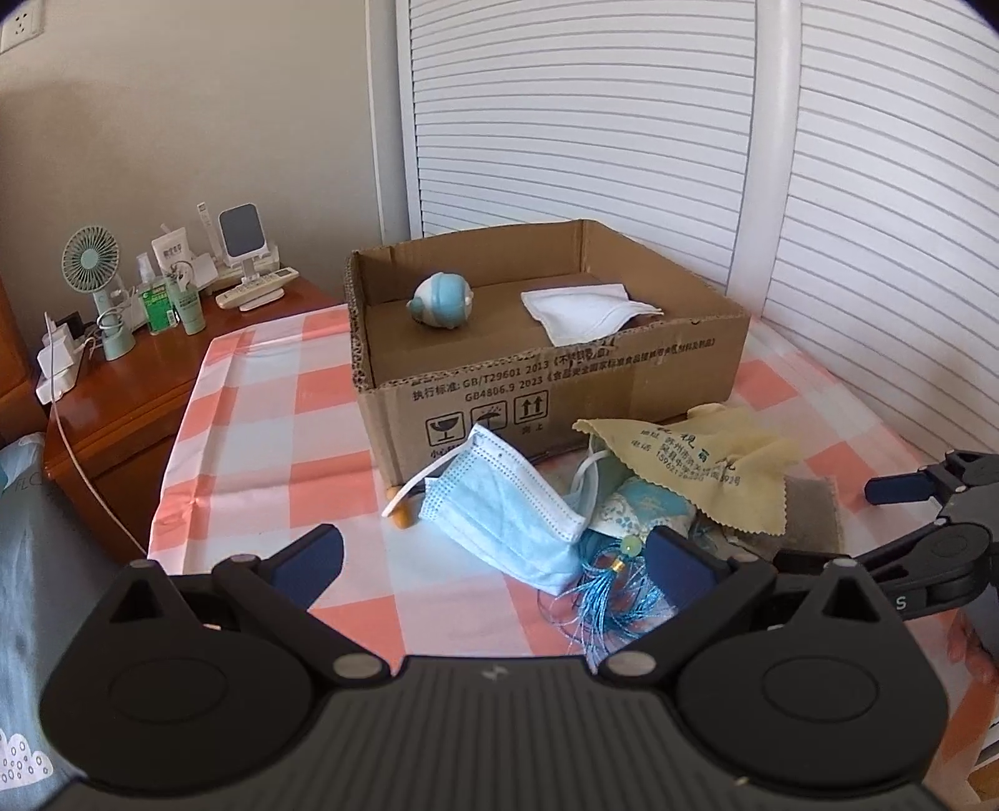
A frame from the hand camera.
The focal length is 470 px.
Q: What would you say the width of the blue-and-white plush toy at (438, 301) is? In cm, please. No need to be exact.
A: The blue-and-white plush toy at (438, 301) has a width of 5 centimetres.
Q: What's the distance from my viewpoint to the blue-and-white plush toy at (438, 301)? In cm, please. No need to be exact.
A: The blue-and-white plush toy at (438, 301) sits 36 centimetres from the camera.
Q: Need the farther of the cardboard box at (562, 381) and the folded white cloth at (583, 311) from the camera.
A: Comparing the folded white cloth at (583, 311) and the cardboard box at (562, 381), the more distant object is the folded white cloth.
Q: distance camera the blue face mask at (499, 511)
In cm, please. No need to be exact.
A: The depth of the blue face mask at (499, 511) is 22 centimetres.
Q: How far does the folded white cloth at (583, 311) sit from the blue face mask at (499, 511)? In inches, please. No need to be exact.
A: The folded white cloth at (583, 311) lies at a distance from the blue face mask at (499, 511) of about 8 inches.
